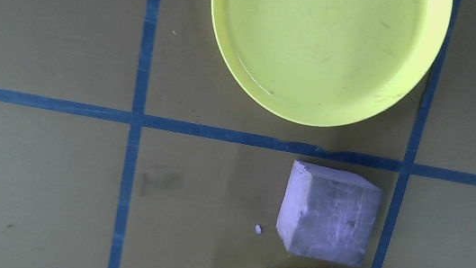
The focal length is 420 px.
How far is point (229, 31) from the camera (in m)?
0.324
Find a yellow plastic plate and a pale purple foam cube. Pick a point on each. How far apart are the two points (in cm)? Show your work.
Yellow plastic plate: at (327, 48), depth ≈ 33.4 cm
Pale purple foam cube: at (327, 218), depth ≈ 31.3 cm
Offset in the image plane ≈ 13.6 cm
Depth offset = 33.4 − 31.3 = 2.1 cm
Total distance = √(offset in the image plane² + depth offset²) = √(13.6² + 2.1²) = 13.8 cm
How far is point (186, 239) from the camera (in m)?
0.370
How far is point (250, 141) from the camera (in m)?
0.352
